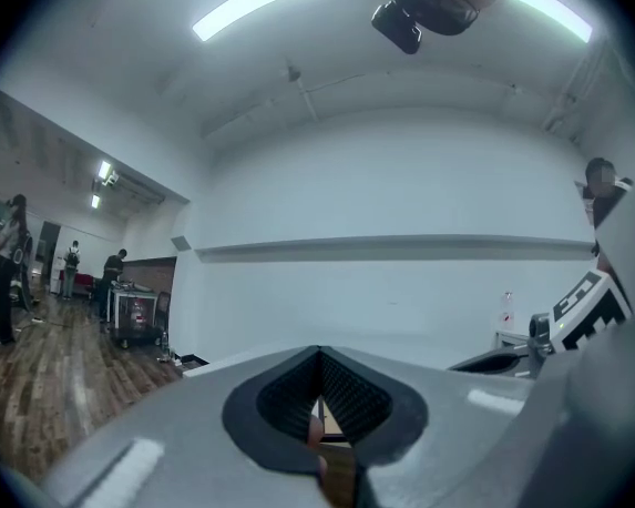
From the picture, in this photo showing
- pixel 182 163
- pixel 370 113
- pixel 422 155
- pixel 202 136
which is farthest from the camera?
pixel 202 136

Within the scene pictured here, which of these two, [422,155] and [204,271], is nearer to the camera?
[422,155]

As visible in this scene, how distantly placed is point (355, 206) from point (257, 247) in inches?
38.85

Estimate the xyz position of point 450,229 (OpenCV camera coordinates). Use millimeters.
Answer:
(905, -179, 964)

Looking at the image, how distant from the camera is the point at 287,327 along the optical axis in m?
1.328

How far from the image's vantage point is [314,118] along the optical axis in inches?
62.56

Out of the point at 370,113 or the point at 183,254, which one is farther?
the point at 183,254

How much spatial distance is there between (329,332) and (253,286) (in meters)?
0.848

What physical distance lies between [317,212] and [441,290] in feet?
3.626

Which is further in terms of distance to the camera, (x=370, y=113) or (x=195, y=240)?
(x=195, y=240)

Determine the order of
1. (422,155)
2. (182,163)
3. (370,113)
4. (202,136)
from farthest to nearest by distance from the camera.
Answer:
(202,136), (182,163), (370,113), (422,155)

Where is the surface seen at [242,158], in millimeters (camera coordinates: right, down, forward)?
(-973, -1255, 1918)

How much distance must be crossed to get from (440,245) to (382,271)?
1.575 feet

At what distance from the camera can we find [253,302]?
1.508m

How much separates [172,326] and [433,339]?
2.811 m

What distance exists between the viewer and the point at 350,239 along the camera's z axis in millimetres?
1224

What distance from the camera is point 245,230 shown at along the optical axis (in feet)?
5.129

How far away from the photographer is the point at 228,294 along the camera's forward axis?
1.641 metres

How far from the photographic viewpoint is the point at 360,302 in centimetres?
118.8

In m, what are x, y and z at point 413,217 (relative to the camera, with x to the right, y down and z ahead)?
(0.673, -0.257, 1.069)

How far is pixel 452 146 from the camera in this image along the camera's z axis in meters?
1.074

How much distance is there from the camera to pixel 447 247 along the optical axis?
105.8cm

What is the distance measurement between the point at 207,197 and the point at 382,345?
2.574m
